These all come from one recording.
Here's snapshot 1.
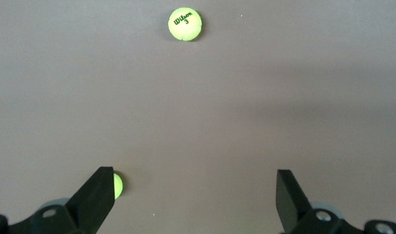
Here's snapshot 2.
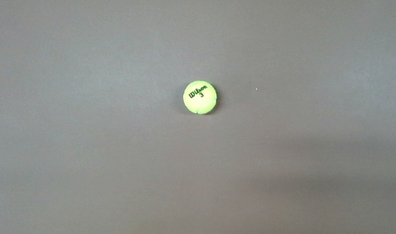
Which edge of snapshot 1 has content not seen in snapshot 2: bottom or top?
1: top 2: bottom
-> 2
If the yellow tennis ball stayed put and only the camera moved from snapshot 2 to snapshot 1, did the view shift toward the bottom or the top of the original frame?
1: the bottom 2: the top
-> 1
